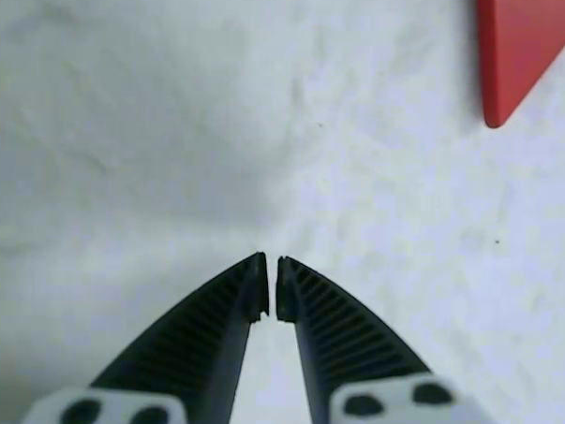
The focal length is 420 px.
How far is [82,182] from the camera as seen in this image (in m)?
0.139

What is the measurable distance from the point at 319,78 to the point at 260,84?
1.8 cm

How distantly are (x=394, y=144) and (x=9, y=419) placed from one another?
0.591 feet

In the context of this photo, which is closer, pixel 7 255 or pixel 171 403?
pixel 171 403

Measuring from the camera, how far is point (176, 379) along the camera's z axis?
0.084 m

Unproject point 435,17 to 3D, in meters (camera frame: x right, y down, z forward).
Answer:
(0.045, -0.058, 0.126)

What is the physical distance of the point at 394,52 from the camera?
12.9cm

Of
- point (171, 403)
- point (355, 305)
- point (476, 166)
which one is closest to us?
point (171, 403)

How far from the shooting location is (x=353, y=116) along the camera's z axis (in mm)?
134

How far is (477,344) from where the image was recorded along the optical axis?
6.38 inches

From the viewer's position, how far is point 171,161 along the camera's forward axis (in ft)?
0.450

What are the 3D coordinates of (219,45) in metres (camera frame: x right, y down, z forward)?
(-0.019, -0.050, 0.127)

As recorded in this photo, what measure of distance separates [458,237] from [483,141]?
3.3 centimetres

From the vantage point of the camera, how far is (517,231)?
0.485ft

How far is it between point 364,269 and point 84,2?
0.400ft

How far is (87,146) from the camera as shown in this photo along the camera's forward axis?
0.135 metres

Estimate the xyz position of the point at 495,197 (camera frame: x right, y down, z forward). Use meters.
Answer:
(0.071, -0.005, 0.144)

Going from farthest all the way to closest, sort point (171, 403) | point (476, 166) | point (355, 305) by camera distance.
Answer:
point (476, 166) > point (355, 305) > point (171, 403)

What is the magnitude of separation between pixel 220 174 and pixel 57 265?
66 millimetres

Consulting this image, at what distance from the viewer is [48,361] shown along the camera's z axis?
6.29 inches

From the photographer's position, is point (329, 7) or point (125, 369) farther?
point (329, 7)

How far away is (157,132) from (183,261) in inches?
1.77

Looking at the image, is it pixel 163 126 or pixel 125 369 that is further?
pixel 163 126
